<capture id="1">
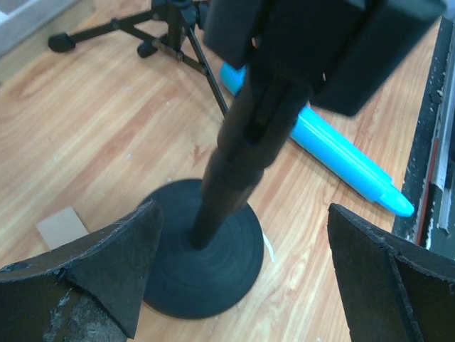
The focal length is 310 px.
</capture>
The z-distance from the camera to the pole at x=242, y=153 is 10.3 centimeters.
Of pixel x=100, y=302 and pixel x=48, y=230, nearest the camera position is pixel x=100, y=302.
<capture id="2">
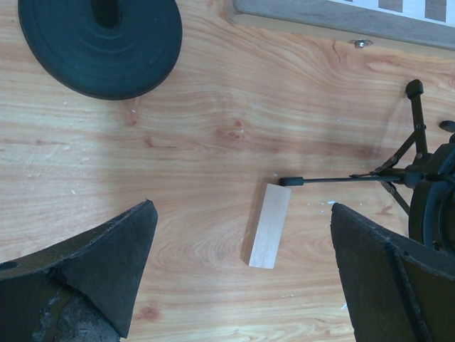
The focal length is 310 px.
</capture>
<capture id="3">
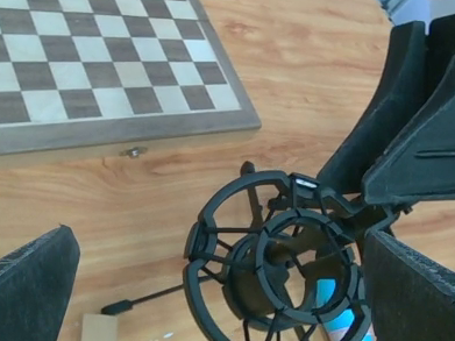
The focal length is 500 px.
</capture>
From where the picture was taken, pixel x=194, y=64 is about 52.8 centimeters away.
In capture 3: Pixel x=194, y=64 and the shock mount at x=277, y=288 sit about 35.2 centimeters from each other.
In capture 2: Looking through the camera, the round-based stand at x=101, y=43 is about 22.2 centimeters away.
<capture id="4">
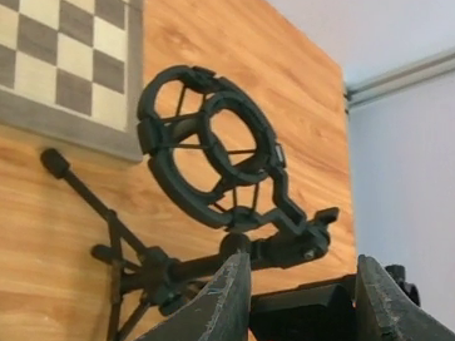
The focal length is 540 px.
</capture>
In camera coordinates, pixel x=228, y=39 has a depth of 65.8 centimeters.
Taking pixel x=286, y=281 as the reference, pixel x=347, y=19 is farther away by 16.0 centimeters.
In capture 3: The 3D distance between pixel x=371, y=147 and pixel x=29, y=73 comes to 28.6 centimeters.
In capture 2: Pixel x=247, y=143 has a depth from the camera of 27.7 centimeters.
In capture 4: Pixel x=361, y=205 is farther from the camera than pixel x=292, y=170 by 18.9 centimeters.
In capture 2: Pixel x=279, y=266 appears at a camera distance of 29.3 centimeters.
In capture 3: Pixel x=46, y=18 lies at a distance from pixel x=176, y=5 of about 15.6 centimeters.
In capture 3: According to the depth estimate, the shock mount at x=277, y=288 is 22.1 centimeters from the camera.
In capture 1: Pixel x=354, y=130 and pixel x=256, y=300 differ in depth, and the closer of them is pixel x=256, y=300.
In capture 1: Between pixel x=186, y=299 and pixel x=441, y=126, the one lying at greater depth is pixel x=441, y=126.
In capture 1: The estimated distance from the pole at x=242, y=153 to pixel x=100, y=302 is 6.2 centimeters.
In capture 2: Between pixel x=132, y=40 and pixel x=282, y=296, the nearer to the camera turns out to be pixel x=132, y=40.
